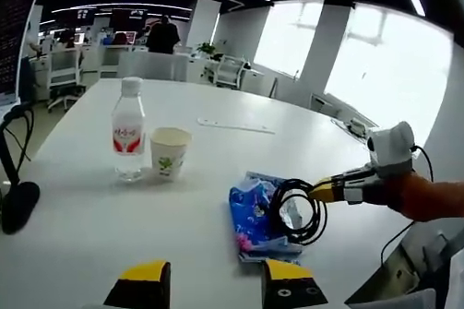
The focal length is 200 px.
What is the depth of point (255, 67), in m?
3.886
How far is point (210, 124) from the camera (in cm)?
60.2
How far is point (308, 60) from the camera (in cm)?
261.0
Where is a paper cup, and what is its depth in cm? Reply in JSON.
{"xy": [164, 160], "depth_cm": 31.3}
